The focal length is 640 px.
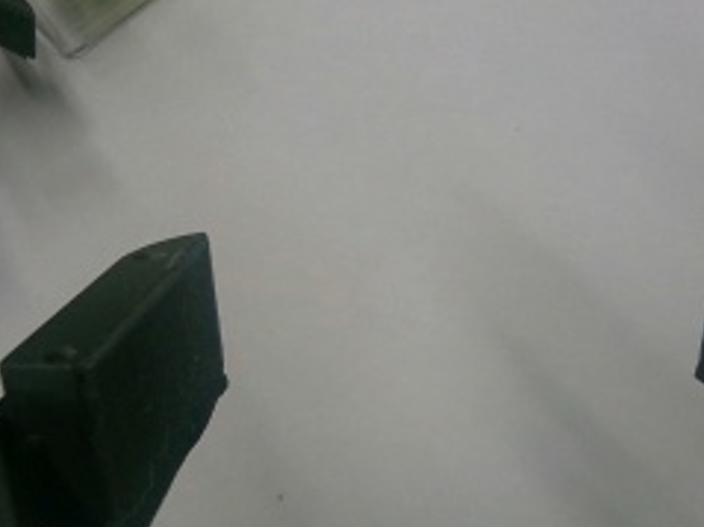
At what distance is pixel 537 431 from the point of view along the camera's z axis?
0.160 meters

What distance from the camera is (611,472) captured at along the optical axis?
0.150m

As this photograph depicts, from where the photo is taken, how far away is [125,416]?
0.077 metres

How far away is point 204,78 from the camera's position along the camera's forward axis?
0.911 ft

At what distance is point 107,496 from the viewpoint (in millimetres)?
73

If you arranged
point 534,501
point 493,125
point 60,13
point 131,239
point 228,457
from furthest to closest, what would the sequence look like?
1. point 60,13
2. point 131,239
3. point 493,125
4. point 228,457
5. point 534,501

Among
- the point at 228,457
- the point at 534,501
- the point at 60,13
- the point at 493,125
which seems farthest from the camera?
the point at 60,13

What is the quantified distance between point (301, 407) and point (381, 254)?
0.175ft

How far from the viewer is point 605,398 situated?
0.520 feet

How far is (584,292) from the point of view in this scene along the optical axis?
0.572 ft

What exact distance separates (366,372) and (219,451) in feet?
0.162

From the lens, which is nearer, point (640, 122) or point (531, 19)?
point (640, 122)

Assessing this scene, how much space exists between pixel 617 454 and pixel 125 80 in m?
0.253

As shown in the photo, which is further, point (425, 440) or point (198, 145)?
point (198, 145)

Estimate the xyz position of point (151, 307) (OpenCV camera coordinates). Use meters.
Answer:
(-0.025, 0.006, 0.083)

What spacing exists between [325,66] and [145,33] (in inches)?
4.05

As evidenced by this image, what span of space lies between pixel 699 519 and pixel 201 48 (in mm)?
258

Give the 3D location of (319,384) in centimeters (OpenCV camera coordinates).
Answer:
(-0.9, 3.6, 18.9)

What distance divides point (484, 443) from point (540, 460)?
0.59 inches

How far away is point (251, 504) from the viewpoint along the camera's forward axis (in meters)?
0.178

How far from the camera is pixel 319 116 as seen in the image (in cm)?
24.3

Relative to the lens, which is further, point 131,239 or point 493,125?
point 131,239

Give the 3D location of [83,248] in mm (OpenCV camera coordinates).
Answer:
(-100, -5, 252)
